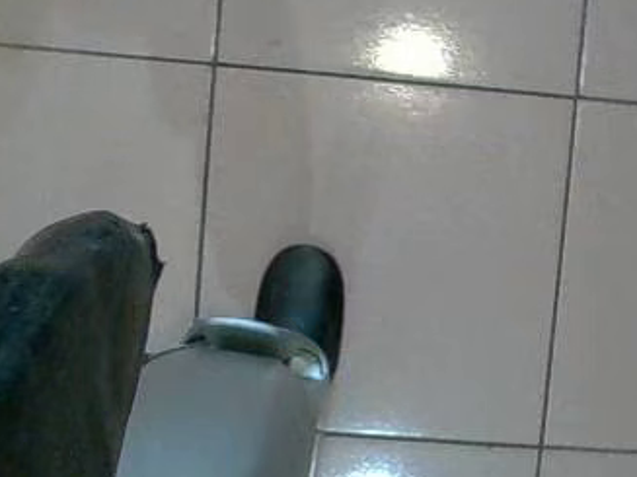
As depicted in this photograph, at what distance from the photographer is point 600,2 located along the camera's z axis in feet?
2.040

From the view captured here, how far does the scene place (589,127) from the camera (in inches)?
25.08

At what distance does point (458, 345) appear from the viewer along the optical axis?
65.6 centimetres

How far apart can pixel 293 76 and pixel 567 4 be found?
9.06 inches

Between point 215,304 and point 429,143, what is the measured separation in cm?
22.1

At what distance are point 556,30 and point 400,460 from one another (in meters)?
0.379

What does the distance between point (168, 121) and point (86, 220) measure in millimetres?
566

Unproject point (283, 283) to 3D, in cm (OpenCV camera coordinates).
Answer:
(-2.8, 3.6, 65.1)

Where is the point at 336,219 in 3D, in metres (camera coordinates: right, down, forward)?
(0.015, -0.017, 0.655)

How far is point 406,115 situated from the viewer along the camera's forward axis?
643mm

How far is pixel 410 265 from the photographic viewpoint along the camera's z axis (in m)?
0.654

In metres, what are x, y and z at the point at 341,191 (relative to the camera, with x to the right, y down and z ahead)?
(0.020, -0.039, 0.652)

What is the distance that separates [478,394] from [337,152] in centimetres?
23.2

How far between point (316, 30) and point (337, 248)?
17.8 centimetres

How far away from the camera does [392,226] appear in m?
0.653

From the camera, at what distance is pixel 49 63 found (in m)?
0.642

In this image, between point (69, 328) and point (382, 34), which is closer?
point (69, 328)

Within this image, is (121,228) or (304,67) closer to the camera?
(121,228)

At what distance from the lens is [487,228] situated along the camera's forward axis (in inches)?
25.48

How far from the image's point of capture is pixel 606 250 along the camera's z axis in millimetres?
645

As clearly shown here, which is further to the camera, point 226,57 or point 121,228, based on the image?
point 226,57
